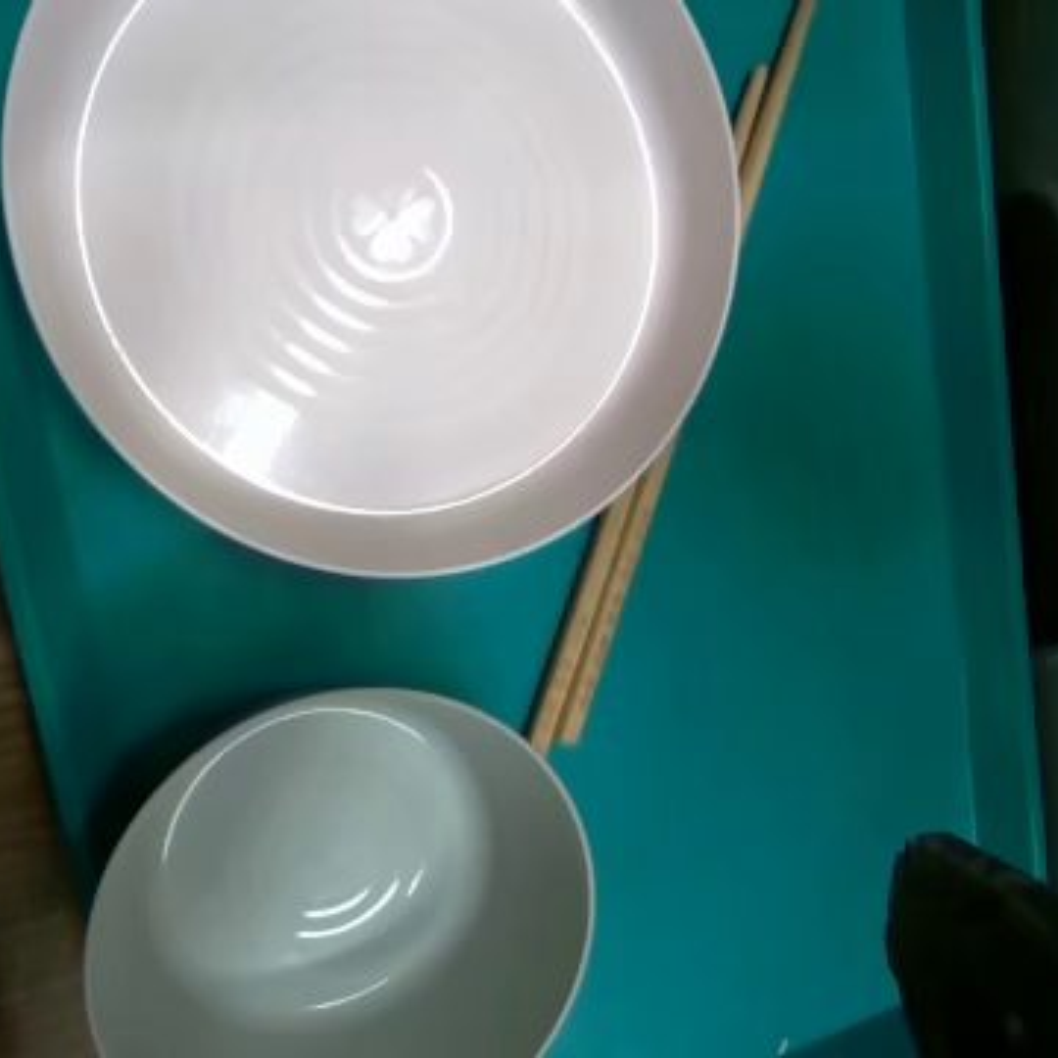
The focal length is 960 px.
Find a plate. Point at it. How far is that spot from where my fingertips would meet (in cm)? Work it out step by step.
Where the fingertips would meet: at (431, 869), depth ≈ 9.5 cm
Plate: at (371, 207), depth ≈ 25.2 cm
Forward = object depth - fingertip depth = 25.2 - 9.5 = 15.7 cm
Right of the fingertips ≈ -1.7 cm
Down from the fingertips ≈ -11.9 cm
Total distance = √(forward² + right² + down²) = √(15.7² + (-1.7)² + (-11.9)²) = 19.8 cm
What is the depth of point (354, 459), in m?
0.255
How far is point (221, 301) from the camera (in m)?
0.241
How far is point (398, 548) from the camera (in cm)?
25.3
